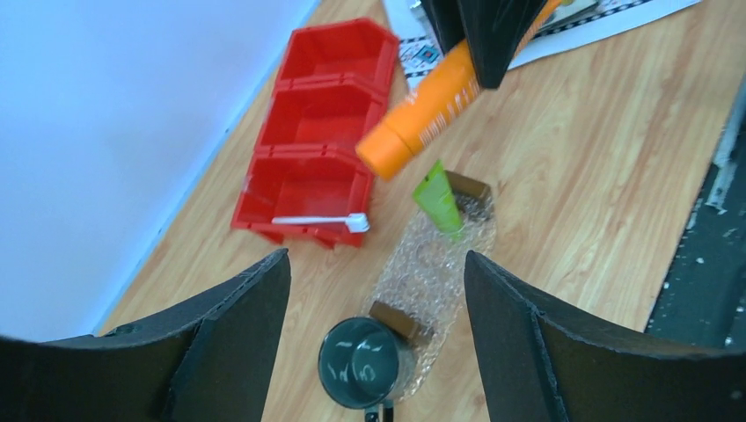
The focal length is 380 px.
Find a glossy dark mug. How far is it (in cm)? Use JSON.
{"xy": [366, 355], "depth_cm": 46.9}
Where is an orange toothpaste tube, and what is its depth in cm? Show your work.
Position in the image: (446, 91)
Endpoints: (369, 168), (472, 64)
Size in the image = √((472 - 369)² + (168 - 64)²) = 146 px
True size ≈ 8.2 cm
Distance from the camera = focal length · true size / size in the image = 380 · 8.2 / 146 = 21.3 cm
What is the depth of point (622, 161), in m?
0.466
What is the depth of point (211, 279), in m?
0.609
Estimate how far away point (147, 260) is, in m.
0.673
